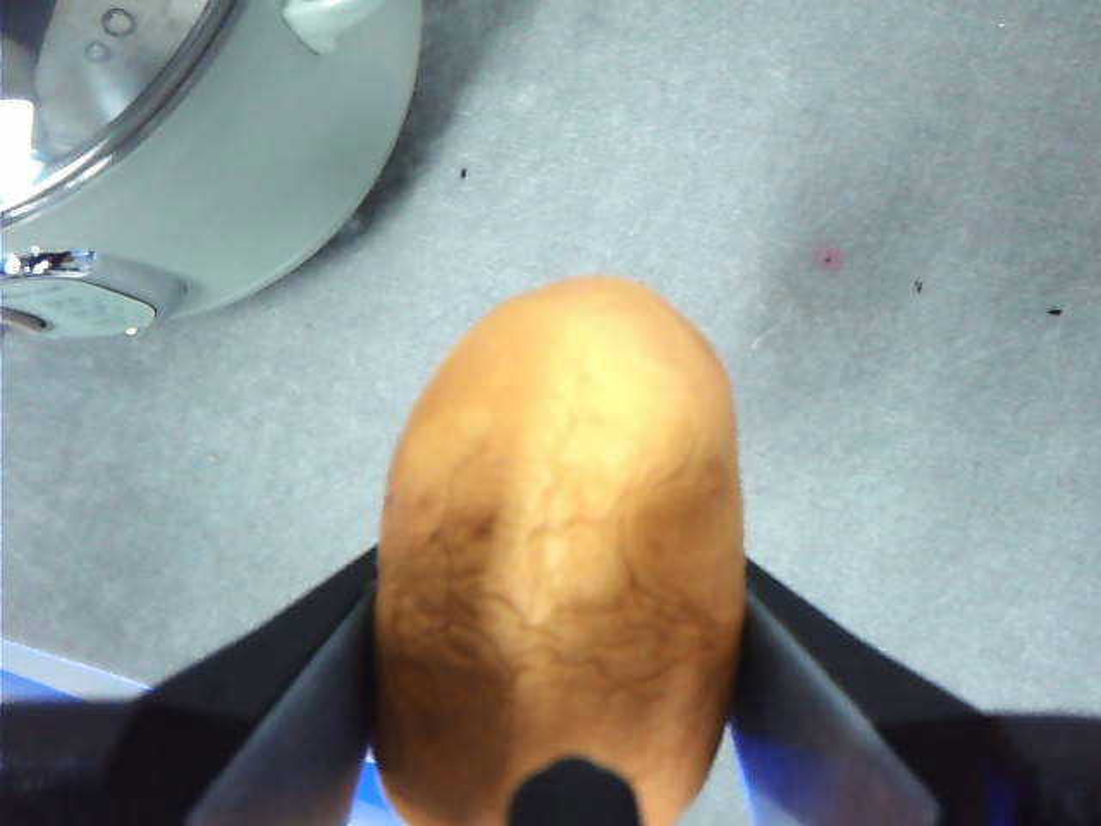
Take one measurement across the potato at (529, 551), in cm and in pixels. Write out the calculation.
Actual size: about 4.8 cm
Endpoints: (377, 551), (744, 551)
Apparent size = 744 - 377 = 367 px
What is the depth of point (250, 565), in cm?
34.9
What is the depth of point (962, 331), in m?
0.320
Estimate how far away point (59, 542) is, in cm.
35.9
